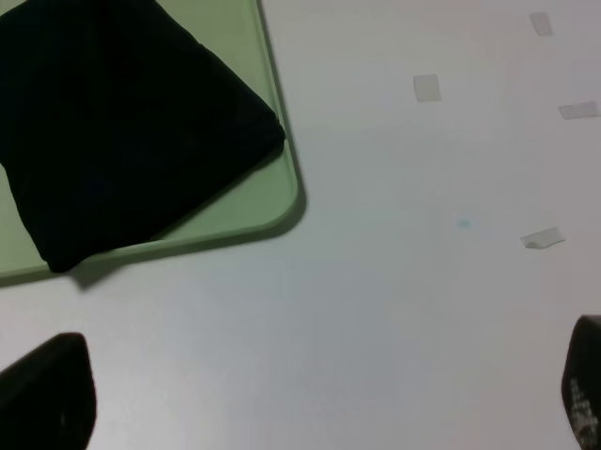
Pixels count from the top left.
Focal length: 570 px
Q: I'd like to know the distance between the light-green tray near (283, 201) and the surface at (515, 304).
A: 18 cm.
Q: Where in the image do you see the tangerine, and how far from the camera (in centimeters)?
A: I can't spot any tangerine.
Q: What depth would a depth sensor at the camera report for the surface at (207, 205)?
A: 43 cm.
